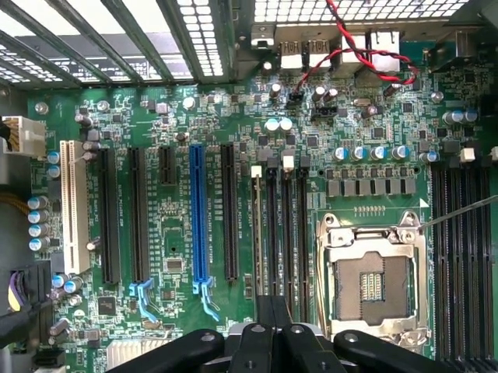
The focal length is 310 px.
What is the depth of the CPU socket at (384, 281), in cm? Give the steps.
Physical size ≈ 7.5 cm
Edges: (319, 284), (426, 280)
Size in the image = sqrt((426 - 319)^2 + (284 - 280)^2) = 107 px
Depth = focal length * physical size / size in the image = 310 * 7.5 / 107 = 21.7 cm
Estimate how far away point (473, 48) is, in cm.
18.7
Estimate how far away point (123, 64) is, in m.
0.177
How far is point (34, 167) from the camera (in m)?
0.208
